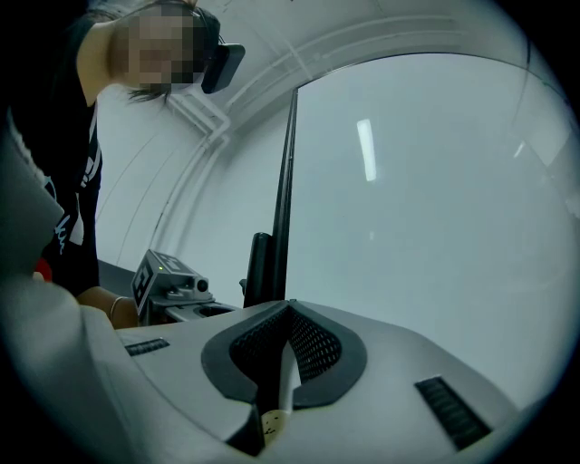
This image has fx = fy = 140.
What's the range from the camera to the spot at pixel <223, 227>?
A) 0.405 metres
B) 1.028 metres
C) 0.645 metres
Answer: B)
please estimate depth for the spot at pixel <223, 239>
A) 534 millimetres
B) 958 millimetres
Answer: B)
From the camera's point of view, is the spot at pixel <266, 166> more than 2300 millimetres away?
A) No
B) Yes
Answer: A)
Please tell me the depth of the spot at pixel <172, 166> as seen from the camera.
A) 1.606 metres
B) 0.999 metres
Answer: B)
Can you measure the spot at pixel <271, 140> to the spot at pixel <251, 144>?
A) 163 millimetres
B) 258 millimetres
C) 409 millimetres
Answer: C)
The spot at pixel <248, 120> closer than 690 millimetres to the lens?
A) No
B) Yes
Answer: A)
